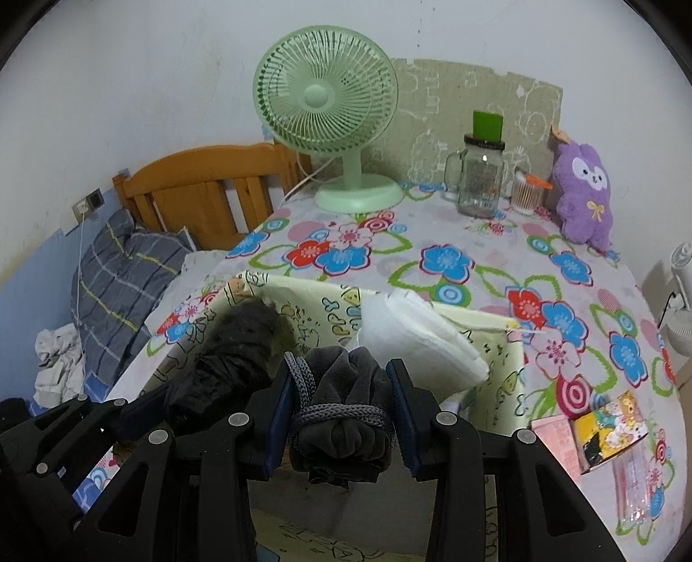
the spot at pixel (x=265, y=328) z-depth (mm) = 170
the spot at pixel (x=127, y=156)/the spot at pixel (x=338, y=416) farther from lens = spot at pixel (x=127, y=156)
the spot at pixel (x=550, y=284) observed depth (mm) = 295
range to the spot at pixel (x=344, y=273) (mm) = 342
3D dist the spot at pixel (x=550, y=284) to the spot at pixel (x=467, y=370) (mm) = 274
the spot at pixel (x=338, y=416) / the spot at pixel (x=542, y=256) distance (mm) = 409
depth reading for the spot at pixel (x=467, y=370) (mm) = 127
